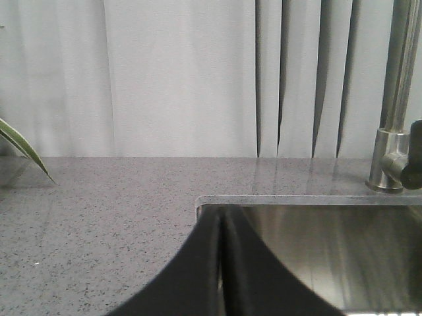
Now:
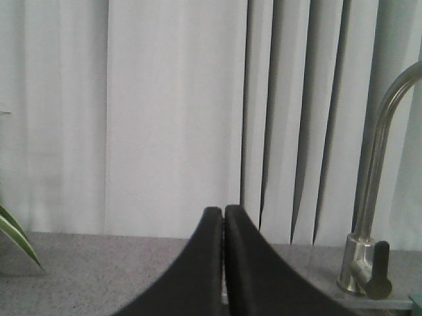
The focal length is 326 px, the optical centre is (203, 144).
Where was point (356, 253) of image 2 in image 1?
[388, 145]
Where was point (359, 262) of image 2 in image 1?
[391, 155]
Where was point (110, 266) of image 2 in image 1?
[122, 178]
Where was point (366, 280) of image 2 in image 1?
[401, 168]
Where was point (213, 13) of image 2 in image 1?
out of view
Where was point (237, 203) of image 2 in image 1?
[253, 116]
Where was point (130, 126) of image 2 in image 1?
[133, 34]
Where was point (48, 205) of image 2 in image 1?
[54, 128]
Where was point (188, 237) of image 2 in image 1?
[203, 155]
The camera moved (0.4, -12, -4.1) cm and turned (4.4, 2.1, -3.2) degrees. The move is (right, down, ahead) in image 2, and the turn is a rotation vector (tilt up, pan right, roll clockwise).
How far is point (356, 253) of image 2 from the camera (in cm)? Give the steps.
Match in image 1: (388, 145)
Lens distortion: small
With the camera's turn undone = (388, 145) rotated by (-4.4, -2.1, 3.2) degrees = (372, 180)
Disparity in y = 180 - 253 = -73 px
Pixels from centre = 180 - 144 = 36 px
Depth = (focal length * move down - pixels from centre * move ahead) / disparity = (326 * (-12) - 36 * (-4.1)) / (-73) = (-3912 - (-147.6)) / (-73) = -3764.4 / (-73) = 51.6 cm
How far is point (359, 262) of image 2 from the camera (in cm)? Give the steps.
Match in image 1: (391, 155)
Lens distortion: small
With the camera's turn undone = (391, 155) rotated by (-4.4, -2.1, 3.2) degrees = (375, 190)
Disparity in y = 190 - 262 = -72 px
Pixels from centre = 190 - 144 = 46 px
Depth = (focal length * move down - pixels from centre * move ahead) / disparity = (326 * (-12) - 46 * (-4.1)) / (-72) = (-3912 - (-188.6)) / (-72) = -3723.4 / (-72) = 51.7 cm
